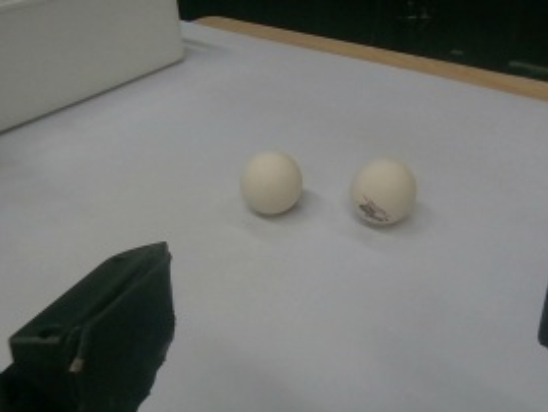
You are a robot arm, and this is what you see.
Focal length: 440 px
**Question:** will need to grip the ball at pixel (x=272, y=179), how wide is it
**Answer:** 1.4 in

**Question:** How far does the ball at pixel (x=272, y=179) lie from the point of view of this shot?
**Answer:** 10.4 in

